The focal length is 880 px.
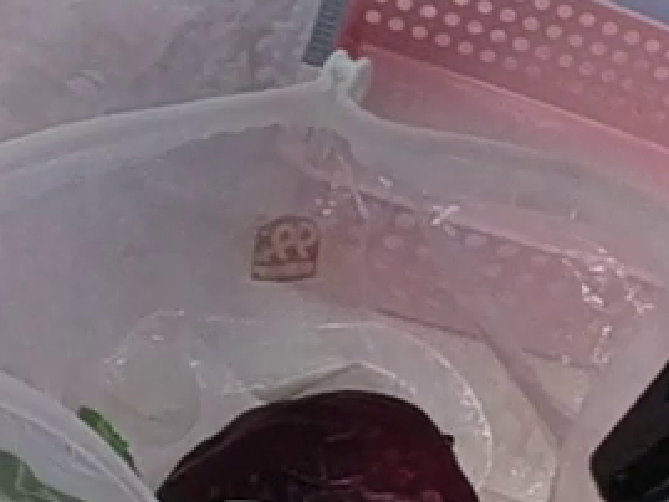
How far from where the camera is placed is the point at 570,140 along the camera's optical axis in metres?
0.524

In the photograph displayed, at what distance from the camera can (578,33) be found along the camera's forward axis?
0.495 meters

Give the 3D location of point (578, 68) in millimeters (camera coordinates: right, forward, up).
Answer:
(147, 511, 111)

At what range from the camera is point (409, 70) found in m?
0.520

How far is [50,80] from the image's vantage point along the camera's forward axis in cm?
44.7

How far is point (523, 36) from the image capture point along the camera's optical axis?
1.652 feet

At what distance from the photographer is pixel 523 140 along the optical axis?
1.676 ft

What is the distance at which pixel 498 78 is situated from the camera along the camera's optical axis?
526 millimetres

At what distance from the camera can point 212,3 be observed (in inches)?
20.47

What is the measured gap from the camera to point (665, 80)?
1.662 feet
